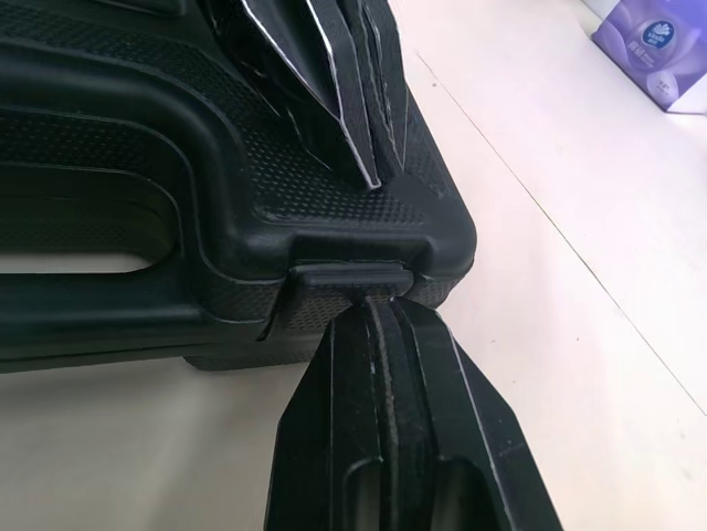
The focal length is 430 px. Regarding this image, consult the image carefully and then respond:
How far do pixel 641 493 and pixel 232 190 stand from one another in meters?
0.168

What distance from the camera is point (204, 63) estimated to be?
0.098m

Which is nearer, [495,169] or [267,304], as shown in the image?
[267,304]

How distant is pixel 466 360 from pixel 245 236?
45 millimetres

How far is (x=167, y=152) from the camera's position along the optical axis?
0.092m

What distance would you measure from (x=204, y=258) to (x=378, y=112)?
0.048 meters

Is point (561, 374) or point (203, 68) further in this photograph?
point (561, 374)

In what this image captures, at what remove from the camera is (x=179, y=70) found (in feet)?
0.306

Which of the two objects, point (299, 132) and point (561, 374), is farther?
point (561, 374)

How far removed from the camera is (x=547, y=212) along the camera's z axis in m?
0.230

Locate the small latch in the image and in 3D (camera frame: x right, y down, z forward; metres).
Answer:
[348,278], at (-0.001, 0.002, 0.092)

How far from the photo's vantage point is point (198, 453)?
10.3cm

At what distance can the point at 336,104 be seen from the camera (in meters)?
0.087

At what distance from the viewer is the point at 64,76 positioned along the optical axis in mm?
81

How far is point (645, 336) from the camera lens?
0.202 m

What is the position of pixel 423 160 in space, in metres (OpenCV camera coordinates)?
(0.018, -0.028, 0.115)

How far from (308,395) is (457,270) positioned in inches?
2.19

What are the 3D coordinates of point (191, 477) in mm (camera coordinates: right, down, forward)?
(-38, 49, 100)
